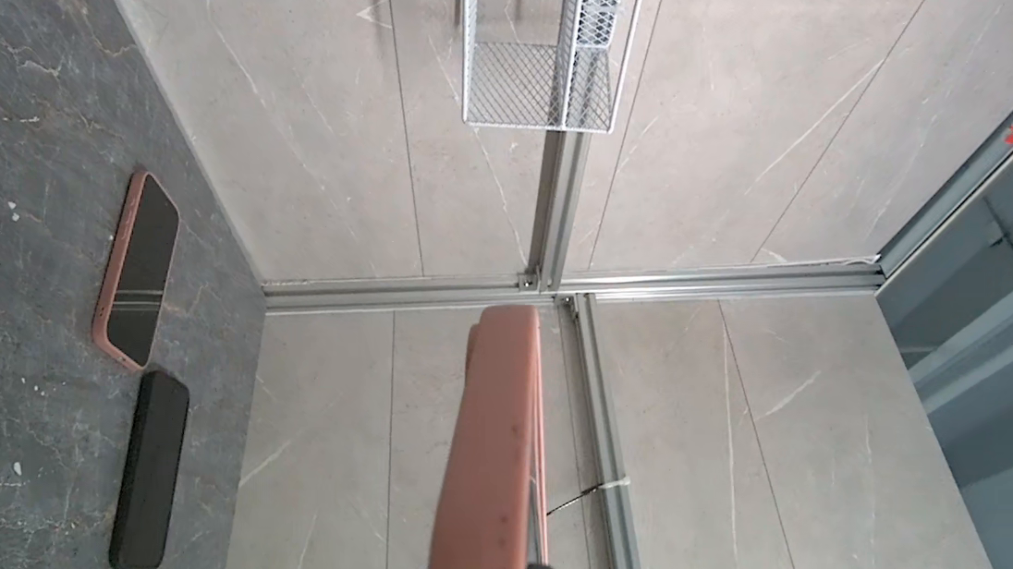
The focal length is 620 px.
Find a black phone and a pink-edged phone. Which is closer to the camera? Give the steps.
Black phone: pixel (163, 399), depth: about 55.0 cm
Pink-edged phone: pixel (126, 319), depth: about 49.6 cm
Depths: 49.6 < 55.0
Answer: pink-edged phone
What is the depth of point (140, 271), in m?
0.523
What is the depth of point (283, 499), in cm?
82.1
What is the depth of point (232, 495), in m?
0.739
